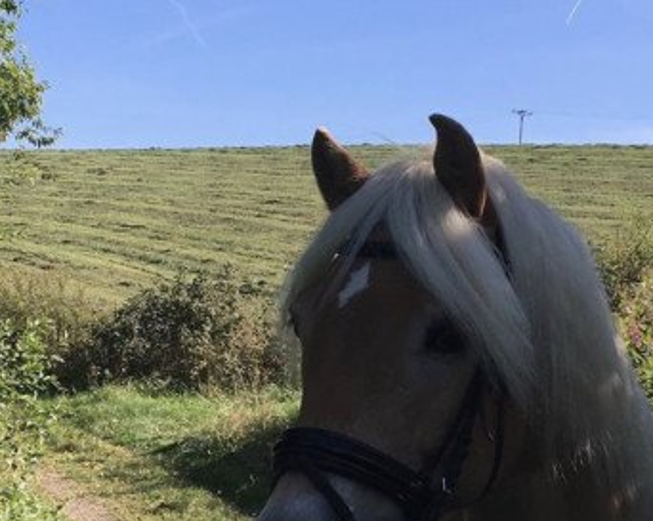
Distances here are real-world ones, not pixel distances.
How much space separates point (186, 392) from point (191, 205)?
31784 mm

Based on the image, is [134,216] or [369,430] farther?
[134,216]

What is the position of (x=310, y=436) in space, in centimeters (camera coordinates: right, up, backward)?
(-3, -31, -162)

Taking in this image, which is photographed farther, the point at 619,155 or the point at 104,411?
the point at 619,155

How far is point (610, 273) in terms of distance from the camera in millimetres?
14685

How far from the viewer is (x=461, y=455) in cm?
168

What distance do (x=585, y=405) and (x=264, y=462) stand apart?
30.1ft

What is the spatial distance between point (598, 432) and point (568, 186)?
45.5 m

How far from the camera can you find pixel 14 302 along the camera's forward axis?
62.5 feet

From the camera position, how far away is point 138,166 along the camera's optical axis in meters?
61.7

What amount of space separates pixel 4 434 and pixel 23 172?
1.86 metres

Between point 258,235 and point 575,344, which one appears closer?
point 575,344

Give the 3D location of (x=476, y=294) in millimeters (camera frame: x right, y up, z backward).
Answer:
(271, -63, -1665)

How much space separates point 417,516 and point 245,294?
54.2ft

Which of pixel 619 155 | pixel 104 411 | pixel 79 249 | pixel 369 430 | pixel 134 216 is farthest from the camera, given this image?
pixel 619 155

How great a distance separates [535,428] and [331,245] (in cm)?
56

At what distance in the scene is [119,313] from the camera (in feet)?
59.3

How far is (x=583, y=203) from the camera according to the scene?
40001 mm

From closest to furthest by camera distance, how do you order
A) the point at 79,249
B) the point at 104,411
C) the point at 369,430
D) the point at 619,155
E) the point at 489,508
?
the point at 369,430, the point at 489,508, the point at 104,411, the point at 79,249, the point at 619,155

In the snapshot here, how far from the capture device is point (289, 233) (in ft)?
130

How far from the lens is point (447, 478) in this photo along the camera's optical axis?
1656 millimetres

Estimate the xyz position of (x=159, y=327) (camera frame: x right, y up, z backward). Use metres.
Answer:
(-3.17, -1.27, -17.35)

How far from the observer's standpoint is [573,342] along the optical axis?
1.83 meters
